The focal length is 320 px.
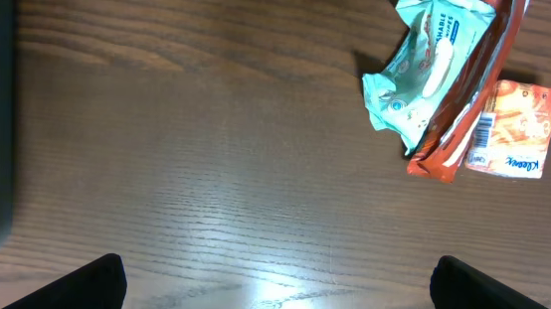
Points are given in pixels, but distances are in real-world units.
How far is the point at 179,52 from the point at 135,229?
0.511 ft

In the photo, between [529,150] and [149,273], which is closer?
[529,150]

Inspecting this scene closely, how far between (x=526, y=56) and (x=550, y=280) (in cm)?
21.1

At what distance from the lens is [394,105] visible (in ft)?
0.79

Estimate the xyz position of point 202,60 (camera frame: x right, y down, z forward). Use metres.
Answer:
(-0.060, -0.077, 0.266)

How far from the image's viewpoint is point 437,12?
0.23 meters

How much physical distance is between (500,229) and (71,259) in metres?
0.39

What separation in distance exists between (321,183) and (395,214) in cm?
7.3

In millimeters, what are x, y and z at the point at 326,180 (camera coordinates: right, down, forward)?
(44, 23, 281)

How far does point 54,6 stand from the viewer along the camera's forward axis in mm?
258

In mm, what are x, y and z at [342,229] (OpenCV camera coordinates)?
(60, 67, 287)

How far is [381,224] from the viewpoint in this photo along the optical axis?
288 millimetres

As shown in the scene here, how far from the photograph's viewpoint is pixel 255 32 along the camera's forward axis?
26.5 cm

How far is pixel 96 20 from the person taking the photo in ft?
0.85

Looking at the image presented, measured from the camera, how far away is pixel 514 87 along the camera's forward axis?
24.6 cm

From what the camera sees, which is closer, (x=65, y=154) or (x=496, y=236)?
(x=65, y=154)

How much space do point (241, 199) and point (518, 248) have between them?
261 millimetres

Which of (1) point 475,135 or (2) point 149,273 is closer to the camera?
(1) point 475,135

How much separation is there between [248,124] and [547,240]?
0.30 metres

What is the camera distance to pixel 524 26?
10.75 inches

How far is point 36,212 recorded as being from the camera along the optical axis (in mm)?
275
